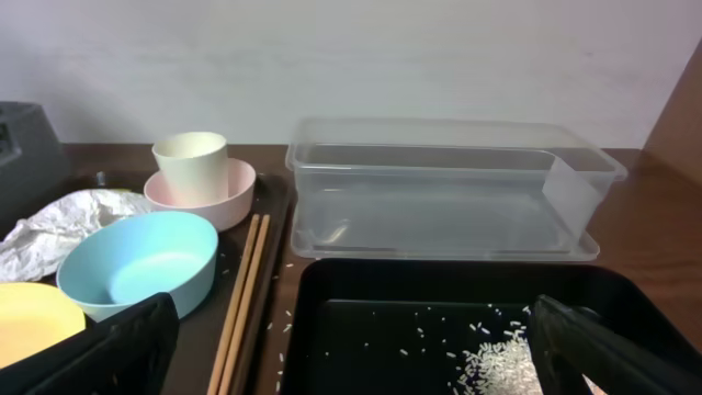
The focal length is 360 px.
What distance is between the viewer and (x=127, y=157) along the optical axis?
560 millimetres

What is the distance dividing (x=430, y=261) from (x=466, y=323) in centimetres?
5.9

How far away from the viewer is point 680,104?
1.899 ft

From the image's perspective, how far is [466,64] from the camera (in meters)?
0.561

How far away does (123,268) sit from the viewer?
0.328 m

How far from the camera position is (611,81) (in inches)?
22.81

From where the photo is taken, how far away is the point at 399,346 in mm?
278

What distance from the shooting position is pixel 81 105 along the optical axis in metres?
0.582

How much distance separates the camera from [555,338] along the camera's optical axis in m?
0.083

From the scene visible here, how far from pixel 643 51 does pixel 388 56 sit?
40.3cm

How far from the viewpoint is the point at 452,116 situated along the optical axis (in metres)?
0.605

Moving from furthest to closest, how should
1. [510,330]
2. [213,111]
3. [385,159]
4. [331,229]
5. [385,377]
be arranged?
[213,111] > [385,159] > [331,229] > [510,330] > [385,377]

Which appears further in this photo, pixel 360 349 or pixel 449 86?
pixel 449 86

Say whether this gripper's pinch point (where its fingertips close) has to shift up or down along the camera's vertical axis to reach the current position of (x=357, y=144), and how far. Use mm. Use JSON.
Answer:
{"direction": "up", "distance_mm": 98}

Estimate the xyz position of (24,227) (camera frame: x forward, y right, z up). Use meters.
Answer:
(0.341, -0.312, -0.031)

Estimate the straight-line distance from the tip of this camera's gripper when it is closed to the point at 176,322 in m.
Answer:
0.048

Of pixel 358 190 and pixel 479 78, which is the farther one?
pixel 479 78

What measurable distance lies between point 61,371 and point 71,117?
69.3cm

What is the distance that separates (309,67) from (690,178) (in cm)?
61.4

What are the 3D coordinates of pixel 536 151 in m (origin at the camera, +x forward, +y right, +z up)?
(0.446, 0.238, 0.055)

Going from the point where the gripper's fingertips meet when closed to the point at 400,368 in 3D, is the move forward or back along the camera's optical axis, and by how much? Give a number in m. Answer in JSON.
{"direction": "forward", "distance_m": 0.167}

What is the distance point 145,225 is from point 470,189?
31.1cm

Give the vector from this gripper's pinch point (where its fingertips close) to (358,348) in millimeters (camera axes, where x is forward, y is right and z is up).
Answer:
(180, 8, -83)

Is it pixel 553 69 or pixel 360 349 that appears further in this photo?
pixel 553 69

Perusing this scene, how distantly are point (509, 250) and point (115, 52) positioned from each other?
62.0 cm

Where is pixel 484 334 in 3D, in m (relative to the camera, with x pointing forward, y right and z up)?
(0.288, 0.111, -0.112)

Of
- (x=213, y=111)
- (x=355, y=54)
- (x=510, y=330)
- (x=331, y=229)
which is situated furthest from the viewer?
(x=213, y=111)
